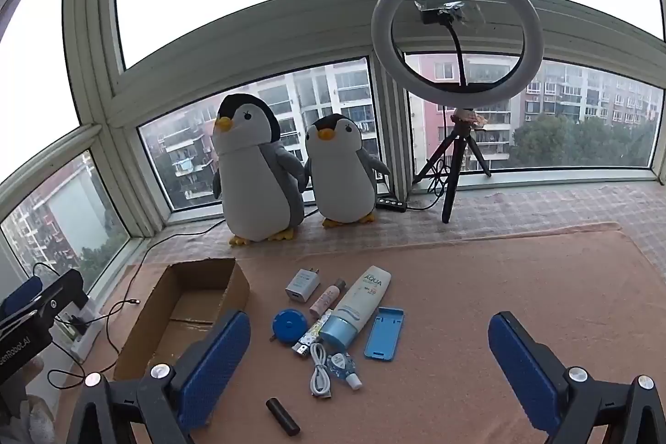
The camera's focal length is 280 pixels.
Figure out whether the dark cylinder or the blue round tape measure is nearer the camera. The dark cylinder.
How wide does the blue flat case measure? About 1.5 in.
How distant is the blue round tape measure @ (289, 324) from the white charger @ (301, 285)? About 2.8 in.
